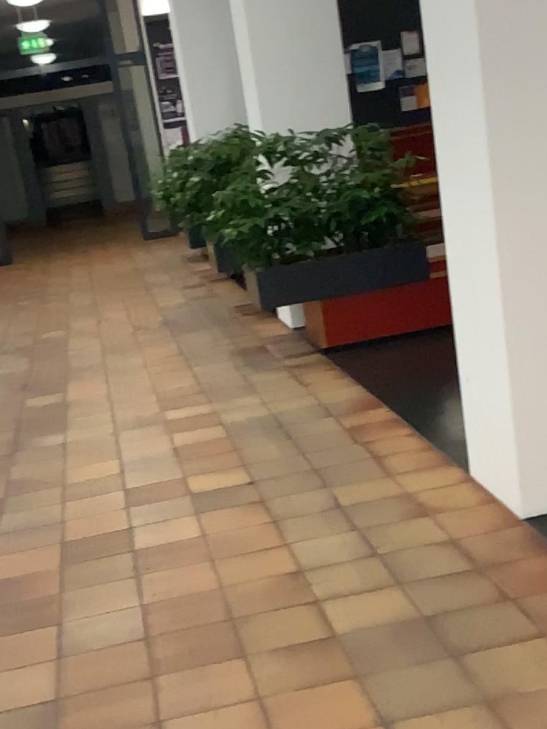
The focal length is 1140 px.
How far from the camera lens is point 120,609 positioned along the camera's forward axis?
134 inches

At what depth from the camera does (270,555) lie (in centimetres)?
365

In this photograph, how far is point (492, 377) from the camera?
3.62m

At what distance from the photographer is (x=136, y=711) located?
9.10 ft

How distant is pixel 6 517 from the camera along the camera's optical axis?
14.5 ft

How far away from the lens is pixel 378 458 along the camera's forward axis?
4.42 meters

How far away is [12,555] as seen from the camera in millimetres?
4008

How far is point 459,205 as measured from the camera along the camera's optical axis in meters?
3.75

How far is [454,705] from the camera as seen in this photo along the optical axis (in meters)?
2.58

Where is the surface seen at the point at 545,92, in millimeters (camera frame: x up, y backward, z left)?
(790, -3413, -794)
